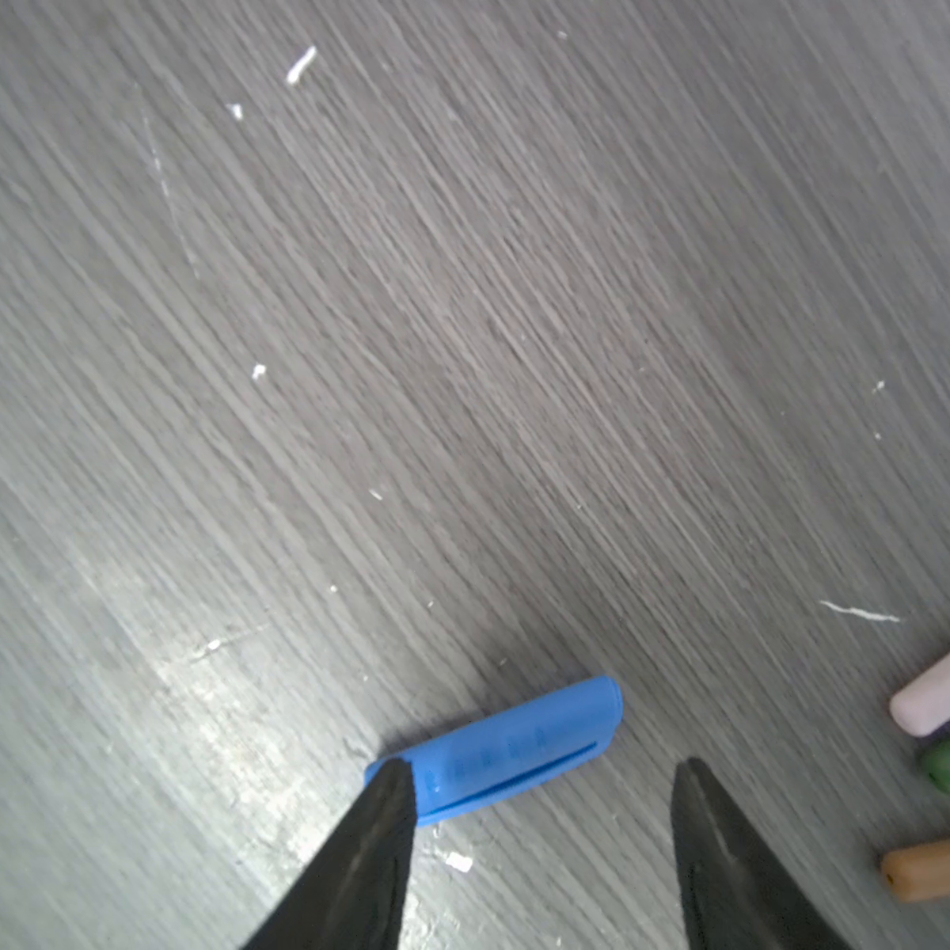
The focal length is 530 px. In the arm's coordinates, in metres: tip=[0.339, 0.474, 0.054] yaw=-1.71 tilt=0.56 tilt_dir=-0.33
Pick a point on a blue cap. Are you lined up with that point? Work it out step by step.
Blue cap: at (504, 753)
Spot straight below the gripper: (529, 733)
Gap right in the image ≈ -0.006 m
Gap up in the image ≈ -0.004 m
Image right, in the arm's axes = (cos(yaw), sin(yaw)) = (cos(-1.71), sin(-1.71)) = (-0.139, -0.990)
Image up, in the arm's axes = (-sin(yaw), cos(yaw)) = (0.990, -0.139)
Move = gap right · image right + gap up · image up = -0.006 · (-0.139, -0.990) + (-0.004) · (0.990, -0.139) = (-0.003, 0.006) m
Goal = tip + move = (0.339, 0.474) + (-0.003, 0.006) = (0.336, 0.480) m
Length of the move = √((-0.003)² + 0.006²) = 0.007 m
Lined up (within 0.02 m)? 0.007 < 0.02, so yes
